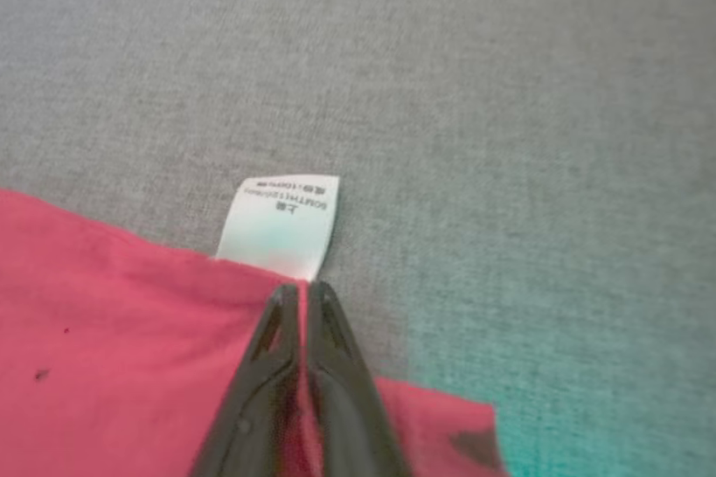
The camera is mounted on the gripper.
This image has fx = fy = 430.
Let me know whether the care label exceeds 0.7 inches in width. Yes
